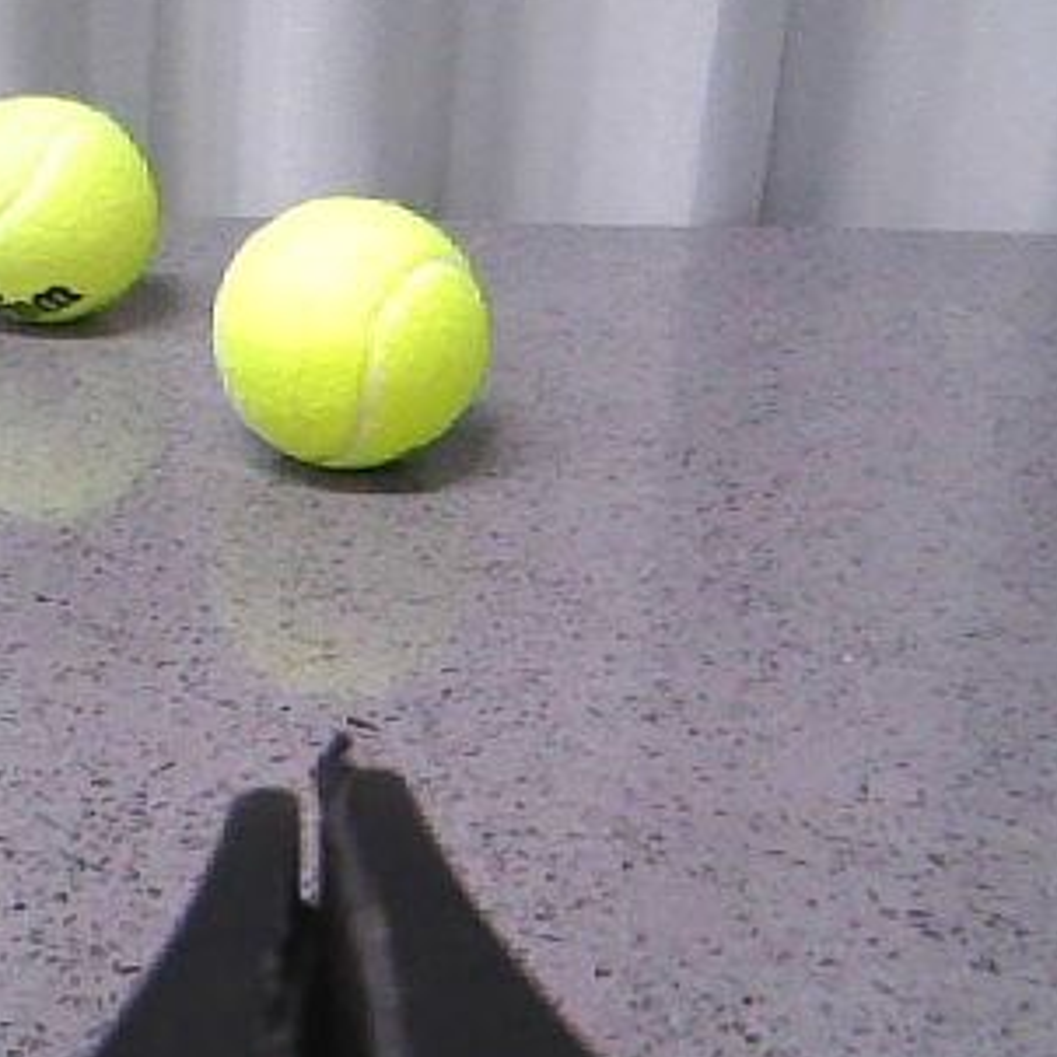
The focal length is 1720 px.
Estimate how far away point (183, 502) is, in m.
0.407
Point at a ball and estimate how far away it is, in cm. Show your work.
Position in the image: (351, 313)
Opposite edges: (215, 332), (488, 332)
Size in the image = 488 - 215 = 273 px
Physical size ≈ 6.5 cm
Distance from the camera = focal length × physical size / size in the image = 1720 × 6.5 / 273 = 41.0 cm
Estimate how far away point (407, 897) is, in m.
0.095
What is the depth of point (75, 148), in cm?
49.7
